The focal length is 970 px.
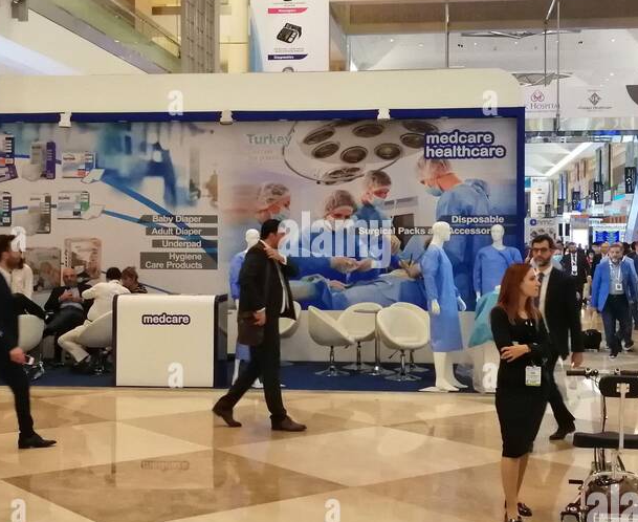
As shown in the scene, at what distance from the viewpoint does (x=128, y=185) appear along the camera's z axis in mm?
11184

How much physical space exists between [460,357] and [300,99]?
11.3ft

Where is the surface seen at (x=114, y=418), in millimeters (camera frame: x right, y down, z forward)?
(-1647, 1275, 7813)

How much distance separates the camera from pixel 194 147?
36.6ft

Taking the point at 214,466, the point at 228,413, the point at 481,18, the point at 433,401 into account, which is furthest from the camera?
the point at 481,18

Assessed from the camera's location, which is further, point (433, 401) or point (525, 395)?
point (433, 401)

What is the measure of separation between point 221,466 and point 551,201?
2651cm

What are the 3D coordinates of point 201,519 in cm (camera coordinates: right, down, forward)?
(-59, 130, 486)

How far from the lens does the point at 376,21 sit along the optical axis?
19.8m

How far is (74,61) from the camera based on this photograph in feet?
44.4

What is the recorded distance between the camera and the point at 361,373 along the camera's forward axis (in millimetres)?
10447

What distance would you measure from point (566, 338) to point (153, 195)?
5.71 meters

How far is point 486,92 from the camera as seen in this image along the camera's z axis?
34.6ft

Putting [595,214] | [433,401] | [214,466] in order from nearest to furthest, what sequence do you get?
[214,466]
[433,401]
[595,214]

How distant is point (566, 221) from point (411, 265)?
58.4ft

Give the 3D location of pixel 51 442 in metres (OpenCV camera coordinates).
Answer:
(-1.86, 1.27, 6.75)

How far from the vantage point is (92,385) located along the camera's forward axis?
977cm

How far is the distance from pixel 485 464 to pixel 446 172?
4.92 metres

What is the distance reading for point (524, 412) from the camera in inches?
185

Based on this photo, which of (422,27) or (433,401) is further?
(422,27)

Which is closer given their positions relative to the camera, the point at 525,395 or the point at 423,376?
the point at 525,395

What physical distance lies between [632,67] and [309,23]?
245 inches

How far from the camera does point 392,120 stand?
34.9ft
